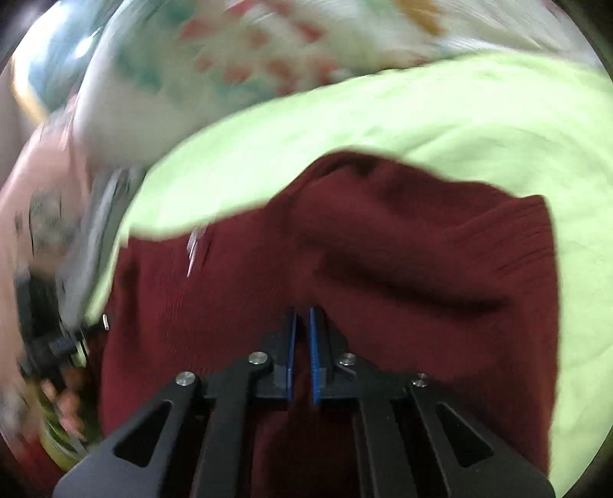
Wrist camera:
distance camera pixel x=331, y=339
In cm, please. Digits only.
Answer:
9
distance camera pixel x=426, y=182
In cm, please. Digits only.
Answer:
13
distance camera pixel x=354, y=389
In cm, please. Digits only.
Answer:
7
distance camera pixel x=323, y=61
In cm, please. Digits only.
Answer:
22
